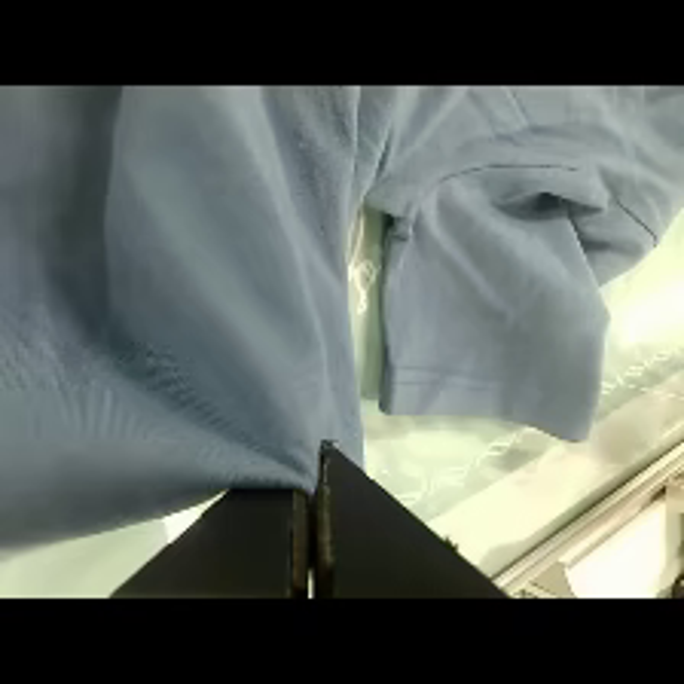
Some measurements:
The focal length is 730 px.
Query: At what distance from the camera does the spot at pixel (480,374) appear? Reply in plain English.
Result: About 13.7 inches.
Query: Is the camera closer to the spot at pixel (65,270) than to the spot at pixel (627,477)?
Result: yes
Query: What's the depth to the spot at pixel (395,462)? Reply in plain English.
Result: It's about 13.2 inches away.
